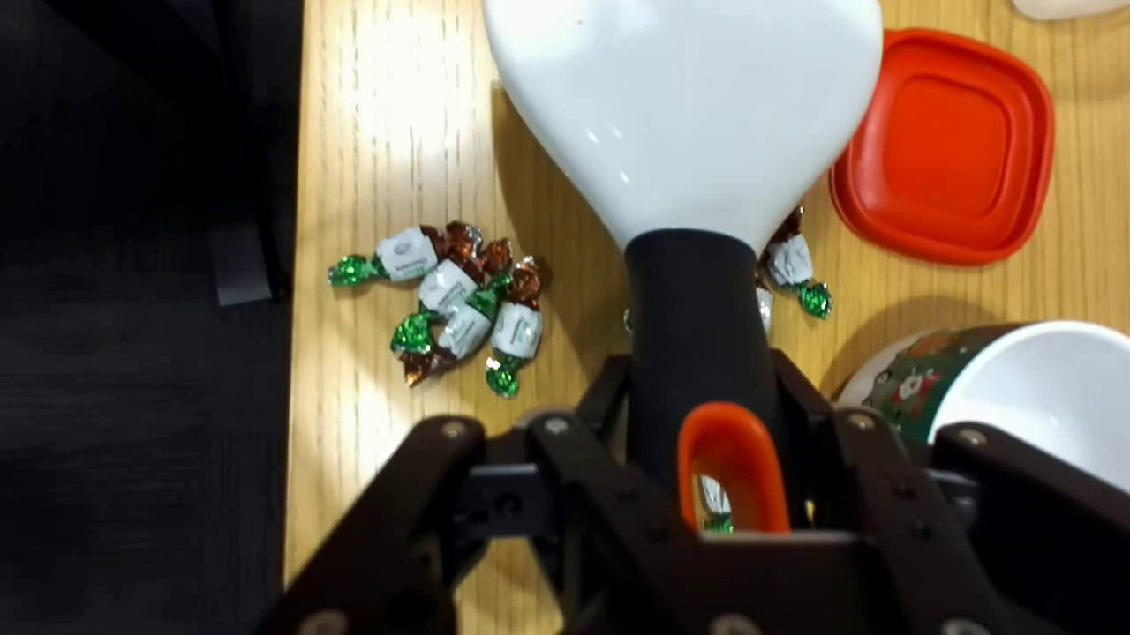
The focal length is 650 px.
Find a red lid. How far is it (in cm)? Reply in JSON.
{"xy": [950, 146], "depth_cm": 32.6}
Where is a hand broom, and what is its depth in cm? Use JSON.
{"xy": [689, 107], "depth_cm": 18.9}
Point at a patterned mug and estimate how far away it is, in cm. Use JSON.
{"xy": [919, 380], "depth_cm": 24.8}
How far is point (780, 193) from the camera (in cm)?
18.7
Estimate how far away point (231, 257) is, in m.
0.935
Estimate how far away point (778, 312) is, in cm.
32.0
